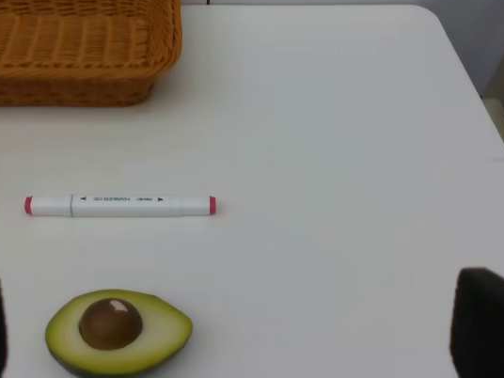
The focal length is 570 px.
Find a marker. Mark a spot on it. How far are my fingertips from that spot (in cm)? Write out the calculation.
Where the fingertips would meet: at (236, 302), depth ≈ 12.0 cm
Marker: at (121, 205), depth ≈ 45.4 cm
Forward = object depth − fingertip depth = 45.4 − 12.0 = 33.4 cm
Right of the fingertips ≈ -7.9 cm
Down from the fingertips ≈ 0.8 cm
Total distance = √(forward² + right² + down²) = √(33.4² + (-7.9)² + 0.8²) = 34.3 cm
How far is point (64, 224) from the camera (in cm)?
45.5
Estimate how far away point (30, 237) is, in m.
0.445
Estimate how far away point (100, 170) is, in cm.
49.5
